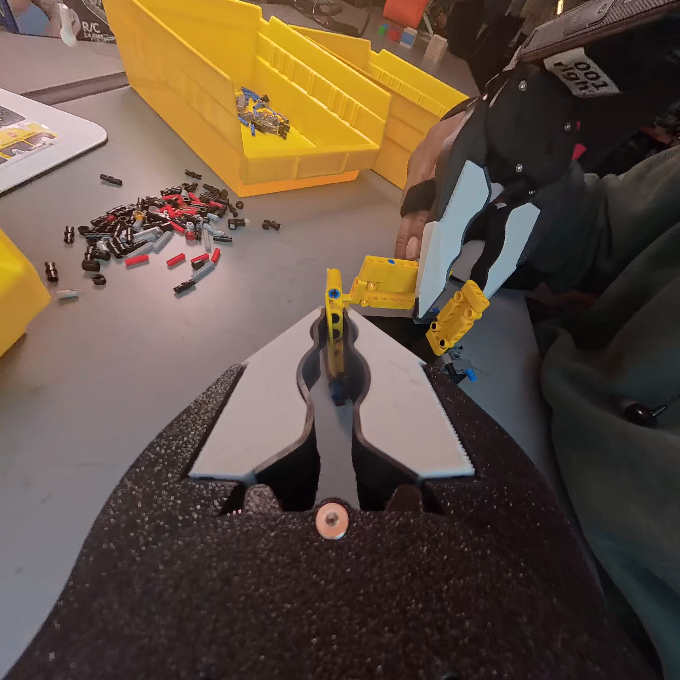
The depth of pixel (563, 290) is 356 millimeters.
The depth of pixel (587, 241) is 322 millimeters.
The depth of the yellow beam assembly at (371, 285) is 196 millimeters.
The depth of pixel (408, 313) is 276 millimeters.
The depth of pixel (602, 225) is 318 millimeters.
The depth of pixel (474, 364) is 264 millimeters.
